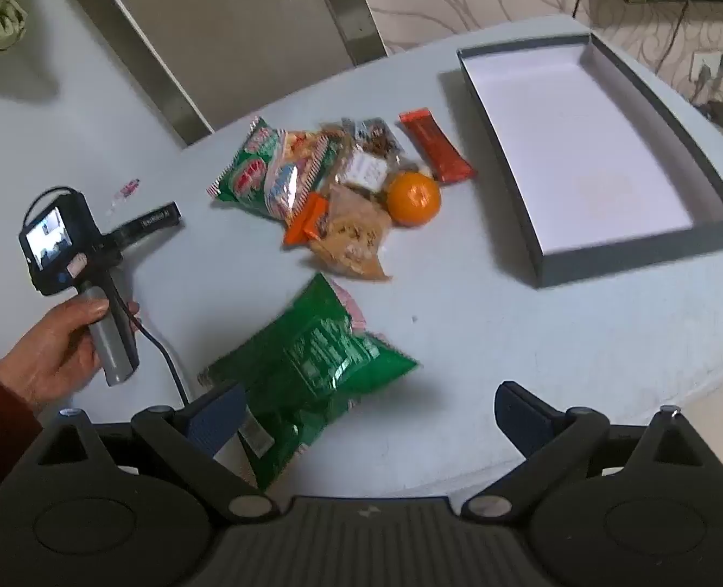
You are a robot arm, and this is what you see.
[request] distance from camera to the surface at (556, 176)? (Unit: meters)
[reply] 0.31 m
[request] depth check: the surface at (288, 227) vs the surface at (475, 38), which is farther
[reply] The surface at (475, 38)
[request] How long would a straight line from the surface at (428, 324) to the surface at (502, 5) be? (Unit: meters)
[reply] 0.62 m
